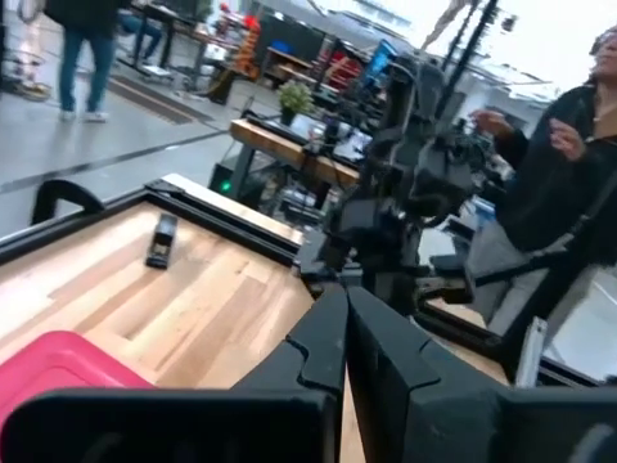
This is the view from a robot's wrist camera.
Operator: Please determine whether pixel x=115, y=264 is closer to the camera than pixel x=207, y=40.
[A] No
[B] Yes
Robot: [B] Yes
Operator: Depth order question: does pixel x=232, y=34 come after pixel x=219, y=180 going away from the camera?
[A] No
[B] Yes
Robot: [B] Yes
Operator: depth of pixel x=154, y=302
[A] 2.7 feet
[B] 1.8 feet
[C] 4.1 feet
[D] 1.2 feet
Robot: [B] 1.8 feet
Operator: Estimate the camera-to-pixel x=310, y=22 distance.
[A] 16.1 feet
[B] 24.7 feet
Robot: [A] 16.1 feet
